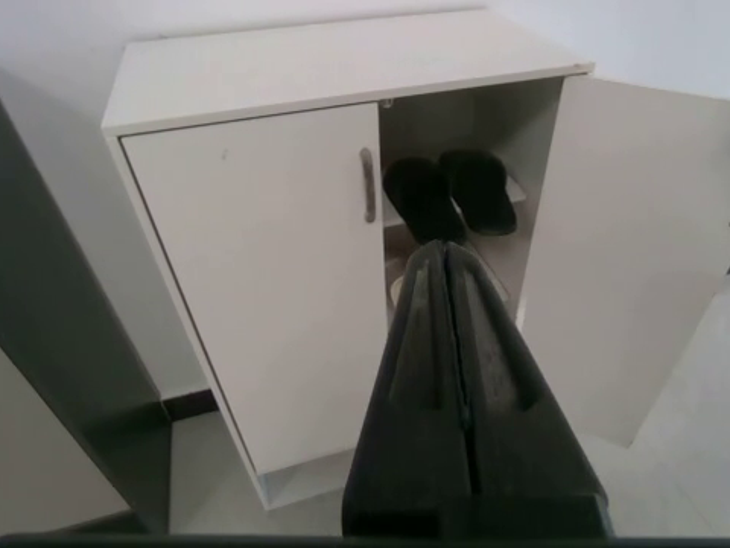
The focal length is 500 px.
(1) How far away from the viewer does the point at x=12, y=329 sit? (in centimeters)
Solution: 57.7 cm.
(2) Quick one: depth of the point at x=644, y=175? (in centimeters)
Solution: 54.7 cm.
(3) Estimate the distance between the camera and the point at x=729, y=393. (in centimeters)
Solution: 108.0 cm.
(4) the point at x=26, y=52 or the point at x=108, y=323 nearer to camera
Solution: The point at x=26, y=52.
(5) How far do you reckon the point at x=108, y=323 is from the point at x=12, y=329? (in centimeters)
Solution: 27.8 cm.
